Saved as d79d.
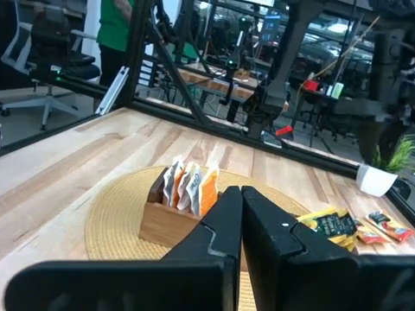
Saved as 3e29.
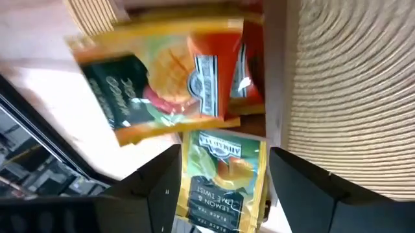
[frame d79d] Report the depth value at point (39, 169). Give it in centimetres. 40.9cm.
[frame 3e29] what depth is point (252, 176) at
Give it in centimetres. 14.2cm.
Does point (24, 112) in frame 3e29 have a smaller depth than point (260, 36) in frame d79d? Yep.
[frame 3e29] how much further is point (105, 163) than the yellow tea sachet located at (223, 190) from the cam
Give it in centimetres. 29.5cm.
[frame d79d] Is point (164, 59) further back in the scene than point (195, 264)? Yep.
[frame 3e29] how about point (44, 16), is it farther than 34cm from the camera Nope.
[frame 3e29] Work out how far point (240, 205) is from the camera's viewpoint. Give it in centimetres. 14.8cm.
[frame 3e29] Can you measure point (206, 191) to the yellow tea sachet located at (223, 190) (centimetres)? 1.3cm.
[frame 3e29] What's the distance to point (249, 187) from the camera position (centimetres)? 14.4cm.
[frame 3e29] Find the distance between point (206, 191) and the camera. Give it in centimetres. 15.7cm.
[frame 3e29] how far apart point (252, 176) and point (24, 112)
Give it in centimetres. 42.6cm.
